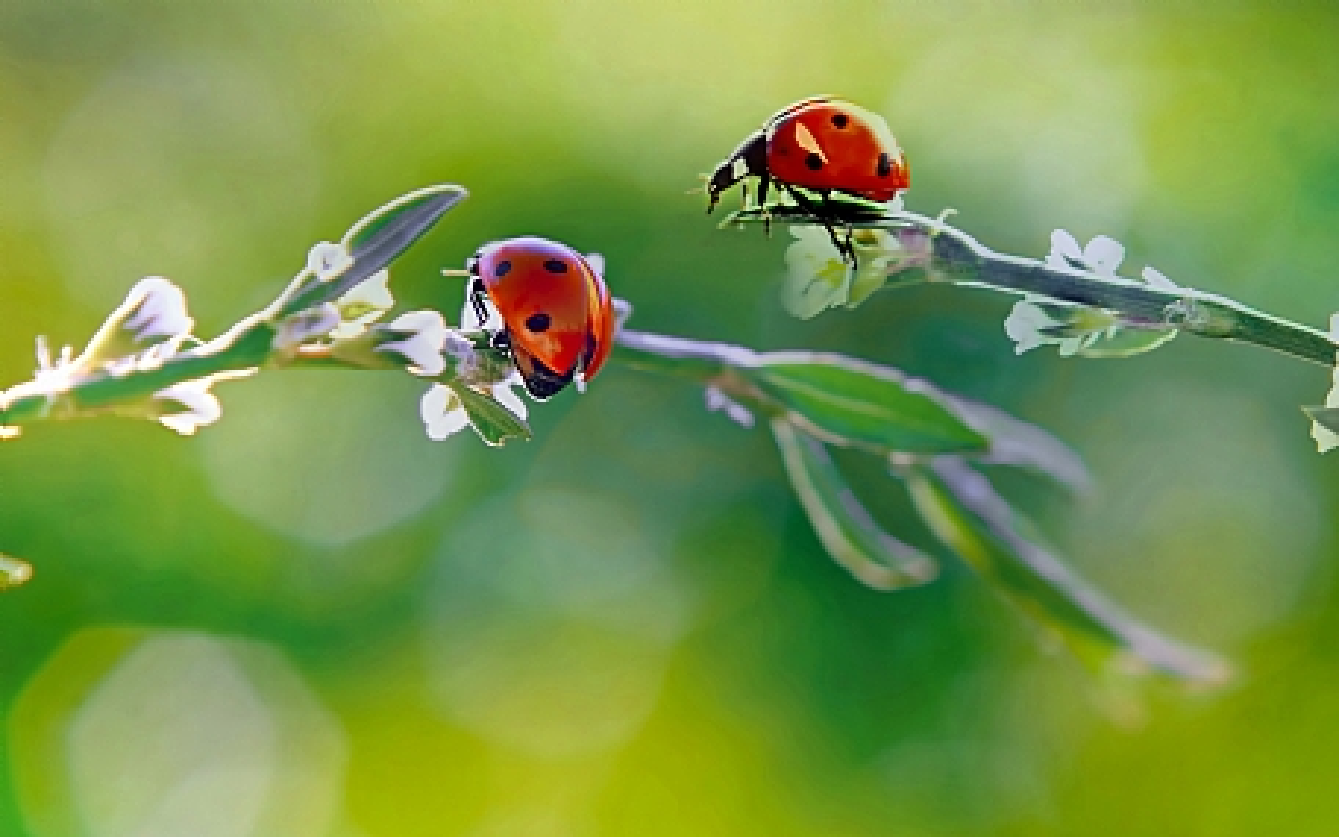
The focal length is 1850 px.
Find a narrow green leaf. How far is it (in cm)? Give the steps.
Location: (1043, 577)
Edges: (908, 474), (1220, 682)
Apparent size = √((1220 - 908)² + (682 - 474)²) = 375 px
True size ≈ 1.7 cm
Distance = focal length × true size / apparent size = 1850 × 1.7 / 375 = 8.4 cm
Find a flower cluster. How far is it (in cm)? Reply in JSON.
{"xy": [1085, 318], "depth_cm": 6.6}
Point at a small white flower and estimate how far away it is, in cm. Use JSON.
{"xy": [139, 324], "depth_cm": 6.3}
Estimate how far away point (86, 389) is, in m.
0.06
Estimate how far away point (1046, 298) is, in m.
0.07
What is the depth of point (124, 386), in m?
0.06
